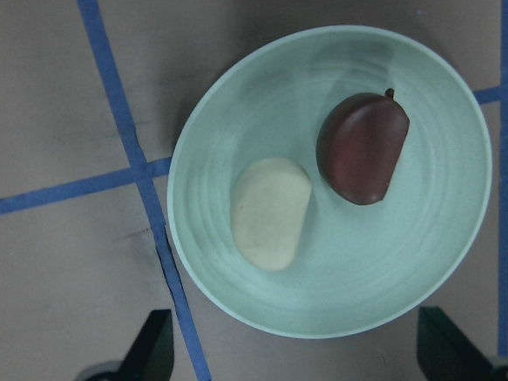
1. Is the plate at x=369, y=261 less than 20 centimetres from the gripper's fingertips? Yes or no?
Yes
